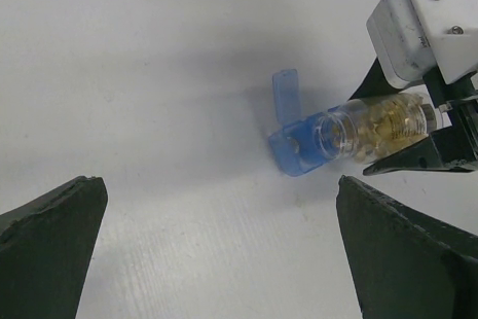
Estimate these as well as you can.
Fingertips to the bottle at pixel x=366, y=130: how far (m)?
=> The gap between the jaw tips and the bottle at pixel x=366, y=130 is about 0.182 m.
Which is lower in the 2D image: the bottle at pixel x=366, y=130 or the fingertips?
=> In the 2D image, the fingertips appear lower than the bottle at pixel x=366, y=130.
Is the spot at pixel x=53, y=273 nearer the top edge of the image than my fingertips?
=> No.
